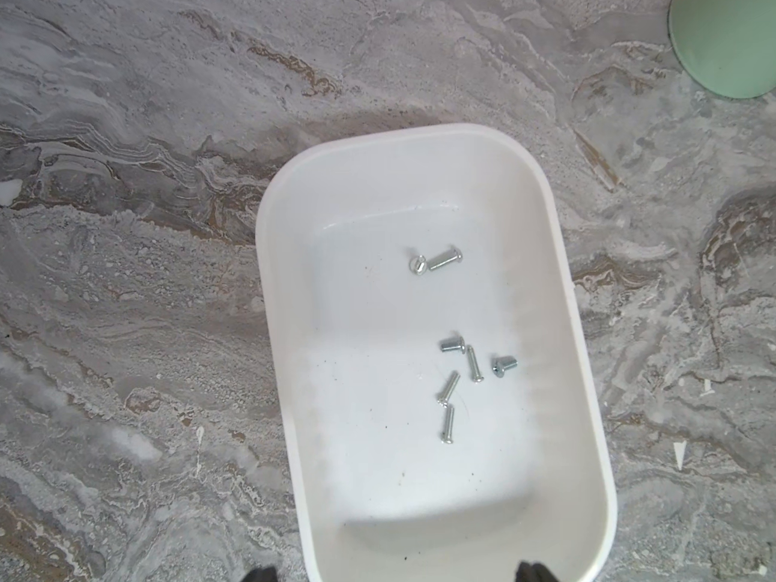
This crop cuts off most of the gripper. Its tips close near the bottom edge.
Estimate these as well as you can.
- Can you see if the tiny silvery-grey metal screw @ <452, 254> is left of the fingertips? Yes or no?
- No
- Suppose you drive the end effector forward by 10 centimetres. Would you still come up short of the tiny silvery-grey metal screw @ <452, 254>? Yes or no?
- Yes
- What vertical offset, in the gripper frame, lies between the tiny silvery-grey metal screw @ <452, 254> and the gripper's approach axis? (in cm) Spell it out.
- Two centimetres up
